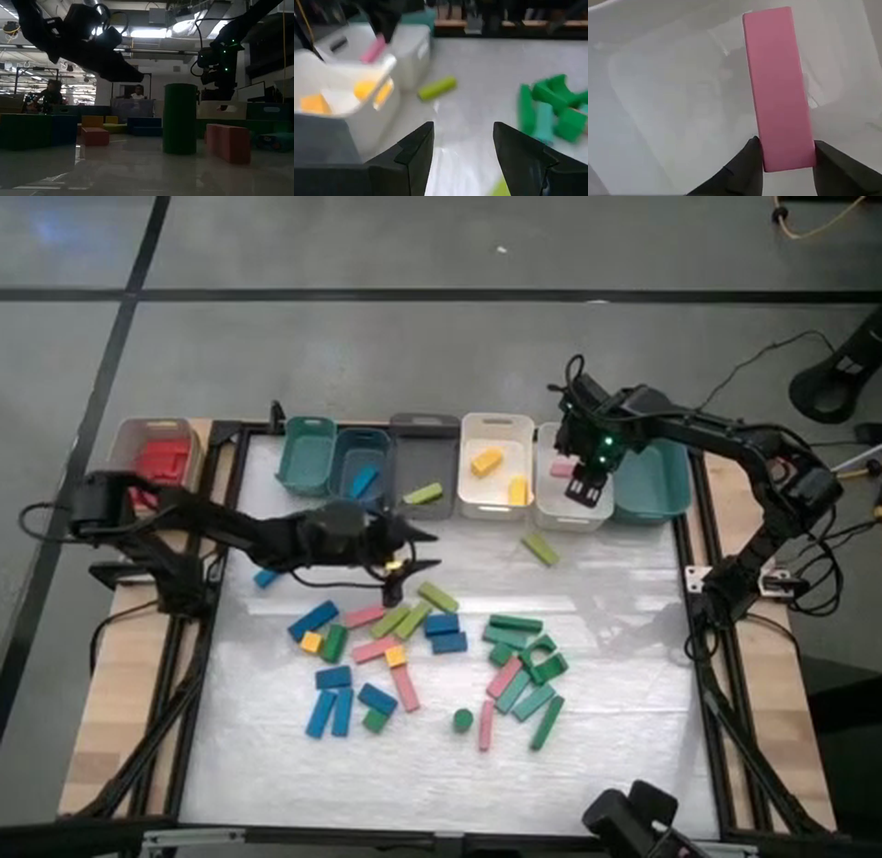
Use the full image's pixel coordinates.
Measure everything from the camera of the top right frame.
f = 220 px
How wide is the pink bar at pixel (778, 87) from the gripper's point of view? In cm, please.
2.3
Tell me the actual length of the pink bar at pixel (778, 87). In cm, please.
7.2
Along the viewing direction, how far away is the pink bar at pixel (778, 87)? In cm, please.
9.8
